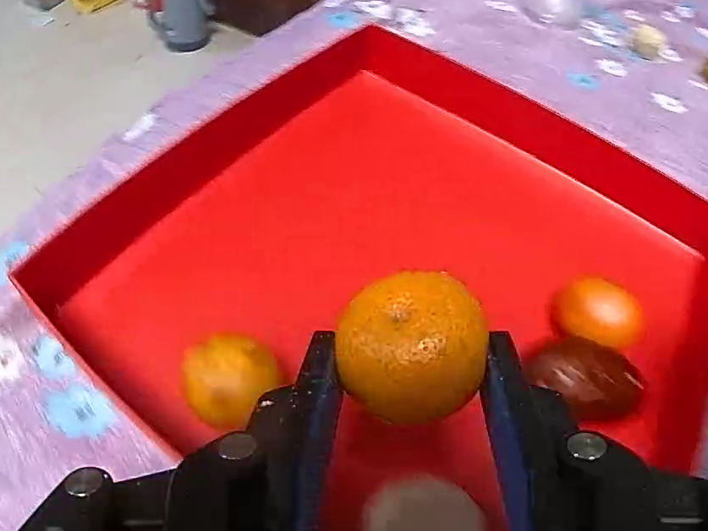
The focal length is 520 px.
the red date is the destination; in depth from the camera, the tangerine goes farther
Pushing the tangerine to the red tray at (210, 181) moves it, in depth from the camera, farther
In this picture, the red date is positioned, with respect to the red tray at (210, 181), to the right.
With the red date as the reference, the tangerine lies to the left in the picture.
